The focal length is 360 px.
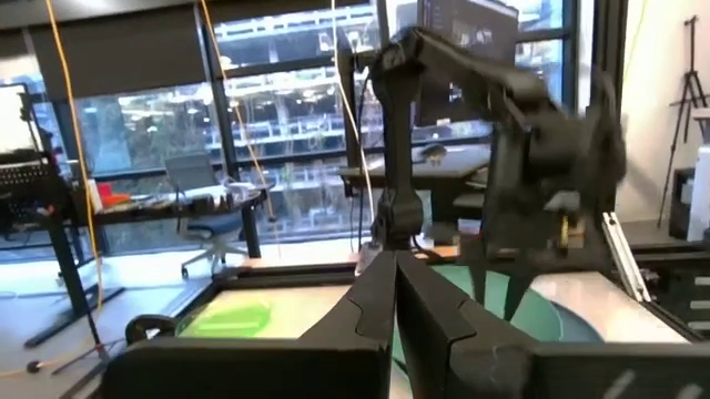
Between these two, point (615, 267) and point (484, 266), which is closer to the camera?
point (484, 266)

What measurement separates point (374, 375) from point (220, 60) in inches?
134.73

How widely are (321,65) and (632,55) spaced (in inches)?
96.61

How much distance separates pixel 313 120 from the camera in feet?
10.433

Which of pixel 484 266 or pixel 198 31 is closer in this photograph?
pixel 484 266

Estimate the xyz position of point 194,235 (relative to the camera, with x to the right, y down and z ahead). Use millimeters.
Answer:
(-1332, 264, 2917)

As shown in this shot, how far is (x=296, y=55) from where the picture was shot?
9.820 ft

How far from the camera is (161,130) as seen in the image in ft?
10.541

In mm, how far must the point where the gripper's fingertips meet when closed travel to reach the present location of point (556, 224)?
304

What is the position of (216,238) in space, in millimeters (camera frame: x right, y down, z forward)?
(-1143, 289, 2902)

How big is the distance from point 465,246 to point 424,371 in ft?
1.141

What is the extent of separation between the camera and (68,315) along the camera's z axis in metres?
2.436

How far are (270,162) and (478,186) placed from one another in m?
2.573

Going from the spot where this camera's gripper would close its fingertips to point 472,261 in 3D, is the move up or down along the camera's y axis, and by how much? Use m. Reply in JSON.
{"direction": "down", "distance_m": 0.046}

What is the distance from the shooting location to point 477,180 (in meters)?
1.041

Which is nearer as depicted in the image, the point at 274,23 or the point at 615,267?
the point at 615,267

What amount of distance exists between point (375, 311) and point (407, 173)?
58.3cm

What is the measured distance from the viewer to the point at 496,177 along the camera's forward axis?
15.47 inches

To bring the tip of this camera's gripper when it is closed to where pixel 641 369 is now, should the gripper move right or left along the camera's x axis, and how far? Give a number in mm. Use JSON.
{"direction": "right", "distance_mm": 18}

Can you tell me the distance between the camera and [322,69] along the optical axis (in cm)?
305.8

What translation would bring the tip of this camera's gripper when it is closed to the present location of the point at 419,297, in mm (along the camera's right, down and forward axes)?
(3, 1, -34)

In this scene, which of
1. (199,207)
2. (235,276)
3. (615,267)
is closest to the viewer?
(615,267)

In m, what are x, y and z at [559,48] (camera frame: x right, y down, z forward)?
(1.730, -1.331, 3.053)

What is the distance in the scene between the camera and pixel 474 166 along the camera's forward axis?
3.550 feet

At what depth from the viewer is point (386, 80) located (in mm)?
591

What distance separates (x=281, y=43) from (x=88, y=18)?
154.6 centimetres

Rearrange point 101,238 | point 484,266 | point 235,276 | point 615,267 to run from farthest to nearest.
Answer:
1. point 101,238
2. point 235,276
3. point 615,267
4. point 484,266
